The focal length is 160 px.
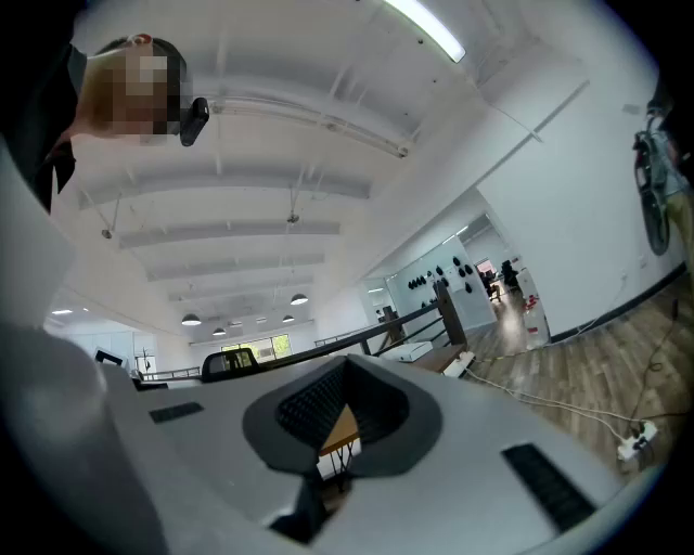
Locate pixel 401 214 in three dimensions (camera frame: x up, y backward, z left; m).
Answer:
(1.074, -2.676, -0.957)

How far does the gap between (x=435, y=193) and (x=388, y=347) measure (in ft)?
7.202

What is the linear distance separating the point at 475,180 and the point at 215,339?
8.620 m

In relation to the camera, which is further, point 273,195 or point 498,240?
point 498,240

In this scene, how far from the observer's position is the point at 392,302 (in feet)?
16.969

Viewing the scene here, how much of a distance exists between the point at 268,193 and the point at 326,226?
1.806m

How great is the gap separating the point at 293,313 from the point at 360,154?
19.740 ft

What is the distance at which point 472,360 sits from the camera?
1.767 m

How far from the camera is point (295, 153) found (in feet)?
6.897

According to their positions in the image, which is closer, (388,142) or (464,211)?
(388,142)

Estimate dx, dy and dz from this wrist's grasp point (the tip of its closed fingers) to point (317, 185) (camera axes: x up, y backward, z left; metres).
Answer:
(1.545, -2.390, 0.488)

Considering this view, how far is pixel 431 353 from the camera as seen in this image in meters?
0.971

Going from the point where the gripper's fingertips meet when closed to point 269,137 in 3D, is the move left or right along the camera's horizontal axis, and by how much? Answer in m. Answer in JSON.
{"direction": "left", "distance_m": 1.059}

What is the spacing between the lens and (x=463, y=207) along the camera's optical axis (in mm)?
3171

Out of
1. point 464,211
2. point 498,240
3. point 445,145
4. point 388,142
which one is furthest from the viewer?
point 498,240

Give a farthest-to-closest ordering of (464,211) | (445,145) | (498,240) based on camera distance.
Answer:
(498,240), (464,211), (445,145)

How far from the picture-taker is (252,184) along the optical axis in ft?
7.152

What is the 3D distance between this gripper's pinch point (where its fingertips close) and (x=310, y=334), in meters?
7.189

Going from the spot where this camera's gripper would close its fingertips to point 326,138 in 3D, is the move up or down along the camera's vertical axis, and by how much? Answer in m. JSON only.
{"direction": "up", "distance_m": 2.088}

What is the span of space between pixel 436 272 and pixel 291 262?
13.976 feet

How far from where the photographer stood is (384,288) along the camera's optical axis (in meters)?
5.290

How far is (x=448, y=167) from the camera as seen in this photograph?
6.025 feet

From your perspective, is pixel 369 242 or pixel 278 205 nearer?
pixel 278 205

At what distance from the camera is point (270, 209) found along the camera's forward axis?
3033mm

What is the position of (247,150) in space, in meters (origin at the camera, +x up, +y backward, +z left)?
(1.799, -1.785, 1.420)

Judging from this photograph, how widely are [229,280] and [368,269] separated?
4.200 m

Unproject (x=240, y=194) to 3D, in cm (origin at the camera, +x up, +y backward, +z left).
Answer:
(144.1, -243.1, 189.8)
